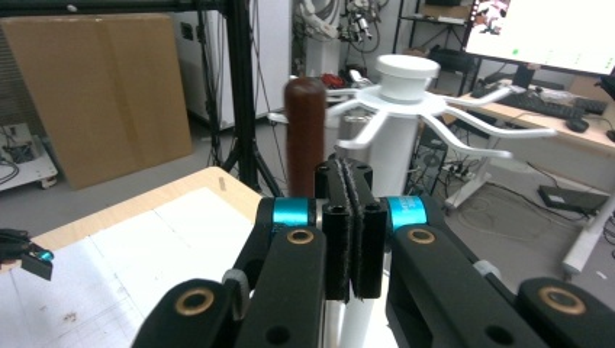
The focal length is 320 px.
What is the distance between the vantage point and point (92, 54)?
1.610 m

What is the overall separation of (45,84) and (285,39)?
1.611 m

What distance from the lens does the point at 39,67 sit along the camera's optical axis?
149.8cm

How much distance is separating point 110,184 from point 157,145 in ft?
1.186

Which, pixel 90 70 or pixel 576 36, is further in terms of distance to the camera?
pixel 90 70

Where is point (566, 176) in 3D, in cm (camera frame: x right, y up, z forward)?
(172.7, -1.5, 208.5)

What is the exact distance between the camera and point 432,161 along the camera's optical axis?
1.753m

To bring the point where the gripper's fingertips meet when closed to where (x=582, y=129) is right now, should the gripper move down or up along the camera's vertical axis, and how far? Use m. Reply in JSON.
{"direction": "up", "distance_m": 0.179}

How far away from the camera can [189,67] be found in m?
2.327

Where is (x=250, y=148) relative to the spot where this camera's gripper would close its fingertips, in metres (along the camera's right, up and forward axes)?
(-0.312, 0.142, 1.554)

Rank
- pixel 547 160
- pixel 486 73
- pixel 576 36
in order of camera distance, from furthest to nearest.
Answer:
pixel 486 73
pixel 547 160
pixel 576 36

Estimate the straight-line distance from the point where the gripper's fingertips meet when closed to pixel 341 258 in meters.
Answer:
0.033

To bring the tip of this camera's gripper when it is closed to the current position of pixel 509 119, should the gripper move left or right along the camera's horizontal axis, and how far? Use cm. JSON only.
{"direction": "right", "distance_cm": 86.5}

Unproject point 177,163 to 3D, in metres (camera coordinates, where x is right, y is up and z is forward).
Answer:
(-0.872, 0.073, 2.111)

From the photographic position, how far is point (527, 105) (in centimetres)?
141.3

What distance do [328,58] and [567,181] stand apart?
2.217 metres

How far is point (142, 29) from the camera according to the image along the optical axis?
1725 mm

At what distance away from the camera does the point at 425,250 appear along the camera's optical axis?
0.066 m

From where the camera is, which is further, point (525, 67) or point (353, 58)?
point (353, 58)

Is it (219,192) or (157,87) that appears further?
(157,87)

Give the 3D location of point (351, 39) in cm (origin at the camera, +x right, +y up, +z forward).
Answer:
(42.6, 129.5, 303.2)

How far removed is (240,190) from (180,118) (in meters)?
1.495

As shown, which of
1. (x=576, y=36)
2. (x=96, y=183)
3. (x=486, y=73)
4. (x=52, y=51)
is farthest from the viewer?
(x=486, y=73)

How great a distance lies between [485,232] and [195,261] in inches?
62.96

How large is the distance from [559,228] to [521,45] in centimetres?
100.3

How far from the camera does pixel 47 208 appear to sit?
1.662 m

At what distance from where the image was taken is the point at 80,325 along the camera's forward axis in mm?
475
